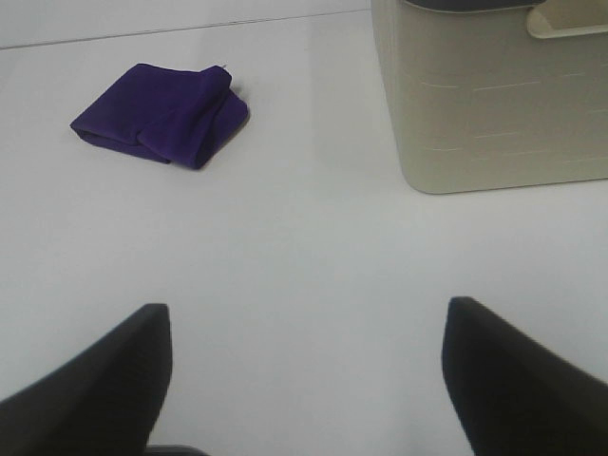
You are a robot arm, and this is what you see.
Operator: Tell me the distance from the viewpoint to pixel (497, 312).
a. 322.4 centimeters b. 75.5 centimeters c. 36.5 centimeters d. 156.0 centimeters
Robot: c
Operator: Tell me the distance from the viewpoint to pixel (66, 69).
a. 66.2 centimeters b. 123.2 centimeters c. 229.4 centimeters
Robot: a
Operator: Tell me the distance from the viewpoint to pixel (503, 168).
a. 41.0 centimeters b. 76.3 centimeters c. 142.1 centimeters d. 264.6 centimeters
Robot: a
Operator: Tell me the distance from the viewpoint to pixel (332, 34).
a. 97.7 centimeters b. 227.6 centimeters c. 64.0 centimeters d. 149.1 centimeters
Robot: c
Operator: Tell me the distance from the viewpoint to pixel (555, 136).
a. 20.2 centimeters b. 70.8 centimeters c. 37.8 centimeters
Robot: c
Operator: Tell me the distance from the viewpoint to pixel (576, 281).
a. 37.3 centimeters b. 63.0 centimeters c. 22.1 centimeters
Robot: a
